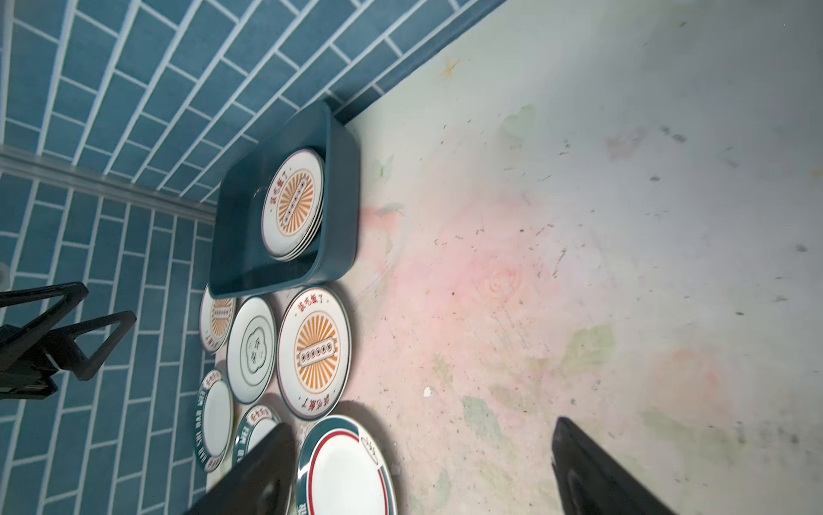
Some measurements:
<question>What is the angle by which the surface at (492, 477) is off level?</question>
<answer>0 deg</answer>
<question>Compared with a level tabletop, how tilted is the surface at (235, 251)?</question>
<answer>79 deg</answer>
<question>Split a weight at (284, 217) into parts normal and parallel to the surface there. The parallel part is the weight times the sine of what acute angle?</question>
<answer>5 deg</answer>
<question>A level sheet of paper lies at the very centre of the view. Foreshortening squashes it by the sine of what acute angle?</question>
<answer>51 deg</answer>
